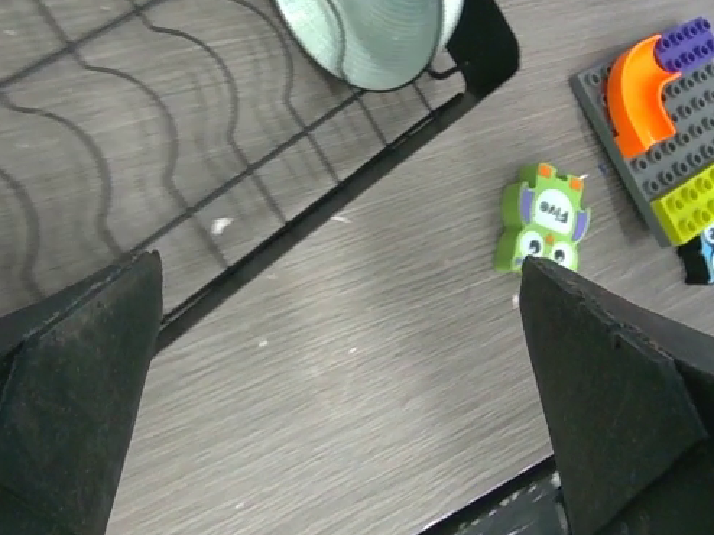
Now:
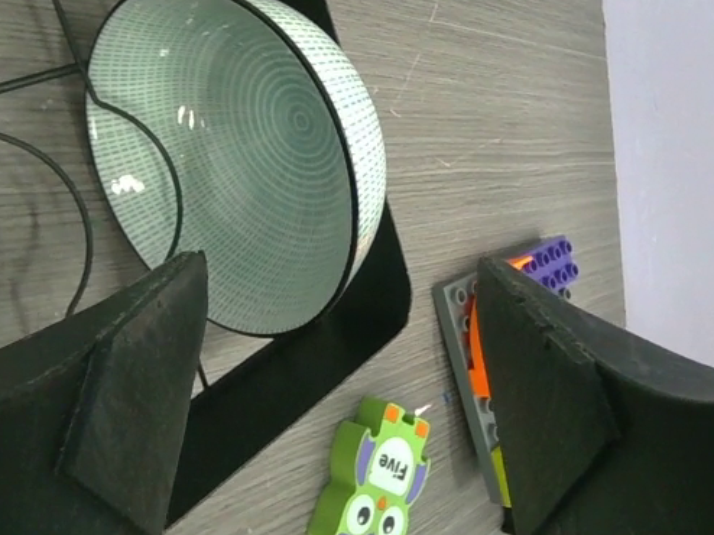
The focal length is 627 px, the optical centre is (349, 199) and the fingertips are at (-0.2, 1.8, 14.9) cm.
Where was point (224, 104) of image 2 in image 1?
out of view
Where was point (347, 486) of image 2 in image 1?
[517, 226]
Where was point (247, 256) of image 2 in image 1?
[383, 46]
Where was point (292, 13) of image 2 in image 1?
out of view
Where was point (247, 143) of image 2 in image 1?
out of view
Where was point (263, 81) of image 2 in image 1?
out of view
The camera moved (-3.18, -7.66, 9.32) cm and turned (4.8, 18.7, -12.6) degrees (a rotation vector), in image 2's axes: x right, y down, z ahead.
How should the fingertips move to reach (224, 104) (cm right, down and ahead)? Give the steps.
Same point in image 1: out of view, so can't triangulate
Depth ≈ 21.0 cm
Right of the camera = (x − centre x) × depth / focal length = (224 − 349) × 21.0 / 627 = -4.2 cm
Down from the camera = (y − centre y) × depth / focal length = (104 − 199) × 21.0 / 627 = -3.2 cm
From the fingertips = (right, down, depth) − fingertips = (-4.2, -3.2, 21.0) − (-0.2, 1.8, 14.9) = (-4.0, -5.0, 6.1) cm
If I closed now, would that point be between the fingertips? no
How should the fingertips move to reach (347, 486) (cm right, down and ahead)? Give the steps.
Same point in image 1: (517, 226)
Lens distortion: small
Corrected for the turn = (517, 226) rotated by (-4.8, -18.7, 12.6) degrees = (295, 290)
Shift in y = 290 − 486 = -196 px
Pixels from centre = 290 − 199 = 91 px
Depth = (focal length × move down − pixels from centre × move ahead) / shift = (627 × (-7.66) − 91 × 9.32) / (-196) = (-4802.82 − 848.12) / (-196) = -5650.94 / (-196) = 28.8 cm
Right of the camera = (x − centre x) × depth / focal length = (347 − 349) × 28.8 / 627 = -0.1 cm
Down from the camera = (y − centre y) × depth / focal length = (486 − 199) × 28.8 / 627 = 13.2 cm
From the fingertips = (right, down, depth) − fingertips = (-0.1, 13.2, 28.8) − (-0.2, 1.8, 14.9) = (0.1, 11.4, 13.9) cm
If I closed now, would that point be between the fingertips? no
